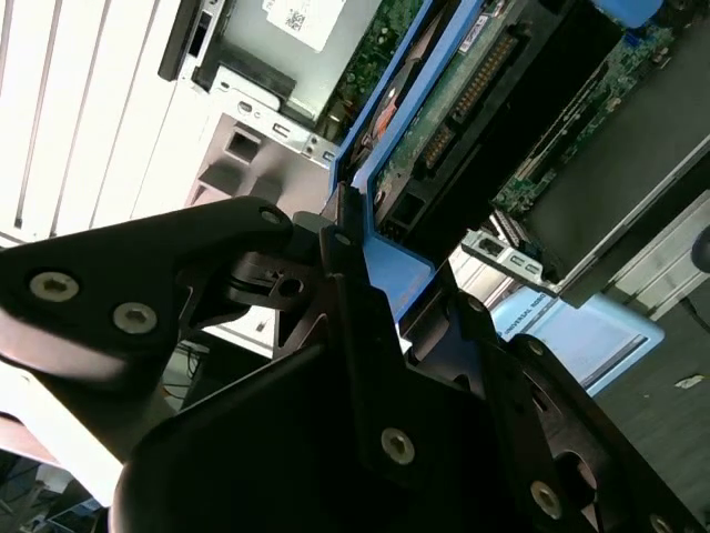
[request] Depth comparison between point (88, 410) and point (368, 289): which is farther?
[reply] Point (368, 289) sits farther back.
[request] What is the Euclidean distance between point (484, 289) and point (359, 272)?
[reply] It comes to 48.2 cm.
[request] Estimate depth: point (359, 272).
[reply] That's 10.9 cm.
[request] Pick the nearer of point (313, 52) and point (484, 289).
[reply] Point (313, 52) is closer to the camera.
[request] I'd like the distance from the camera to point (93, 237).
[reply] Roughly 8.1 cm.
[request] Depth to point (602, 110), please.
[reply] Depth: 42.6 cm.
